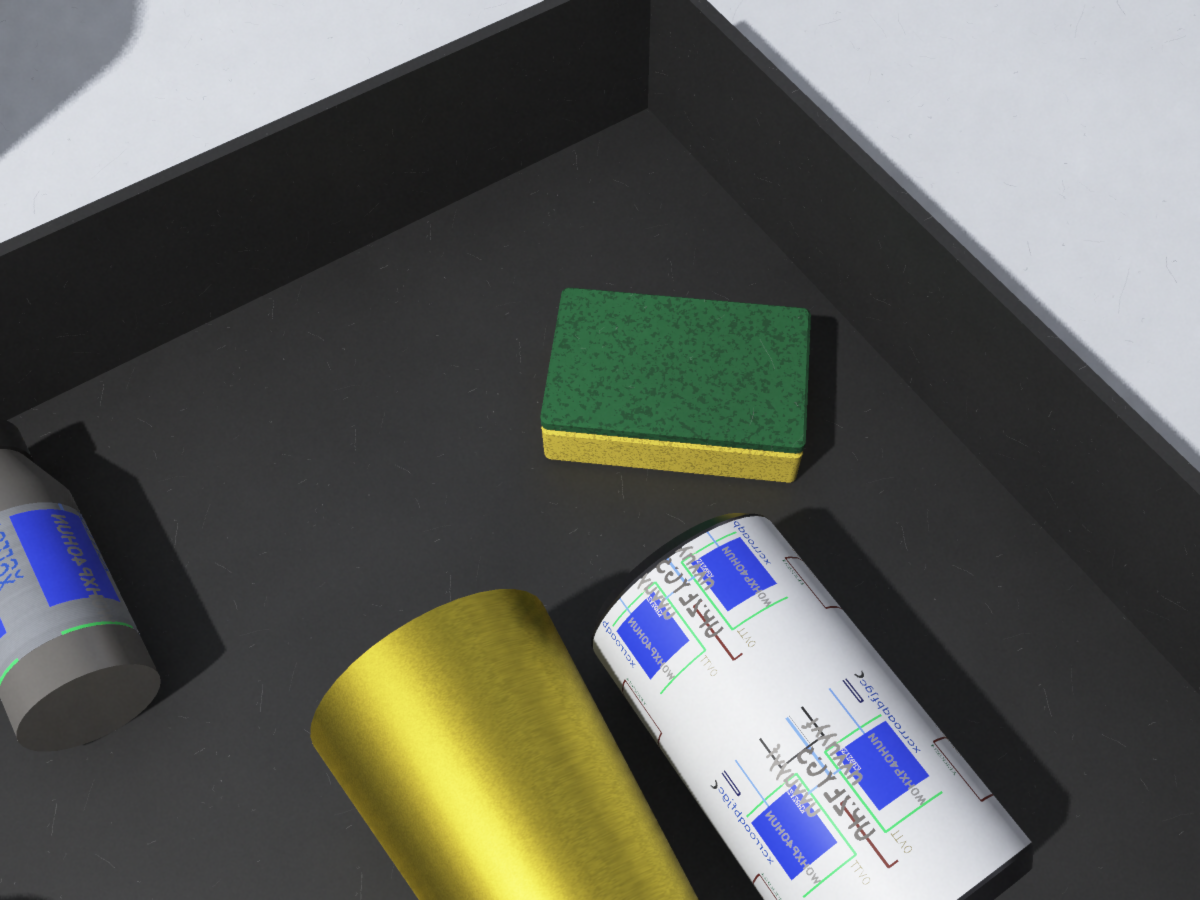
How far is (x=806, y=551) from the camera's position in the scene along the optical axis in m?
0.404

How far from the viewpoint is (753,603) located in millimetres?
324

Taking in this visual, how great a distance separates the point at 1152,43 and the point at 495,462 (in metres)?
0.352

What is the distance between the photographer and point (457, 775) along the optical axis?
296mm

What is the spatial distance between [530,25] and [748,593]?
0.761ft

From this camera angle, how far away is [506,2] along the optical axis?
54.8 centimetres

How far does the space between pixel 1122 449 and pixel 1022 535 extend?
2.48 inches

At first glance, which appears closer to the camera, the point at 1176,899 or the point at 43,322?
the point at 1176,899

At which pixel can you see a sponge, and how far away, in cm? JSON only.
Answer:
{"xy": [678, 384], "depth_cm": 40.6}

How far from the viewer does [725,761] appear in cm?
31.4

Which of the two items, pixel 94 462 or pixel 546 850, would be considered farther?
pixel 94 462

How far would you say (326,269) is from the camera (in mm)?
468

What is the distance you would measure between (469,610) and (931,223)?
19.2 centimetres

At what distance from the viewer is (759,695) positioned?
31.3cm

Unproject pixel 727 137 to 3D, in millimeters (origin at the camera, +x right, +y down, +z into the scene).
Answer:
(49, -121, 462)

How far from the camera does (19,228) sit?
485 millimetres

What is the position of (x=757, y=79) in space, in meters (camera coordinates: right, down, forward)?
(0.056, -0.131, 0.423)

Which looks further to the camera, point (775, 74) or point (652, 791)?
point (775, 74)
